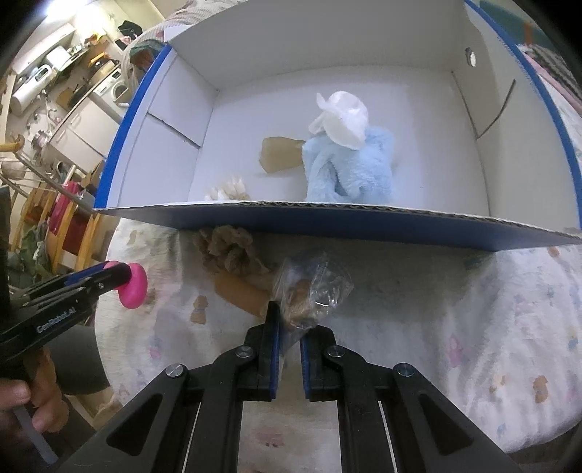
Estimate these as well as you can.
The segment joining the surface at (462,228) and the surface at (144,243) has a length of 32cm.
The surface at (180,256) sits 22cm from the camera.
From the viewpoint of this photo, the surface at (131,385) is 18cm away.
Depth-wise, of the surface at (462,228) and the surface at (144,243), the nearer is the surface at (462,228).
Between the surface at (195,274) and the surface at (307,415), the greater distance from the camera belongs to the surface at (195,274).
The surface at (316,74) appears at a camera distance of 21cm.
